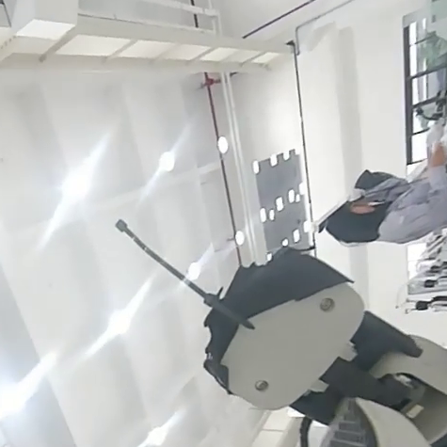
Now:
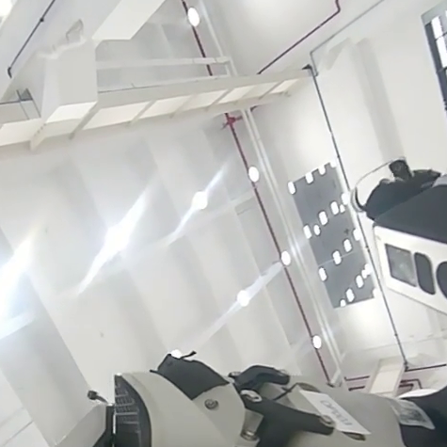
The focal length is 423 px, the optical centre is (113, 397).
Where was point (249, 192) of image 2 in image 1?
[216, 163]
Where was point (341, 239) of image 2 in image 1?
[291, 228]
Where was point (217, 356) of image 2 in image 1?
[161, 324]
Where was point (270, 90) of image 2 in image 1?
[252, 59]
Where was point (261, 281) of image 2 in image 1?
[213, 257]
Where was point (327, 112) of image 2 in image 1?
[301, 96]
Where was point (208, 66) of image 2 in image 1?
[195, 16]
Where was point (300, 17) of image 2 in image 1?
out of view
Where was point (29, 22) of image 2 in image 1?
out of view
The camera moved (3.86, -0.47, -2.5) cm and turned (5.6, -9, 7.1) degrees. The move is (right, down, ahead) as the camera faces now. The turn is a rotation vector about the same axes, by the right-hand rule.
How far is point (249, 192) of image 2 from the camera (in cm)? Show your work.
Same point in image 1: (216, 163)
Lens distortion: small
Corrected for the turn = (216, 163) rotated by (-5.6, 9, -7.1) degrees = (255, 190)
Parallax in x = 255 - 249 = 6 px, too small to triangulate
Estimated depth ≈ 601.3 cm
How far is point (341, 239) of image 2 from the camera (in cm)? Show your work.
Same point in image 1: (291, 228)
Lens distortion: small
Corrected for the turn = (291, 228) rotated by (-5.6, 9, -7.1) degrees = (345, 238)
Parallax in x = 345 - 341 = 4 px, too small to triangulate
Estimated depth ≈ 620.5 cm
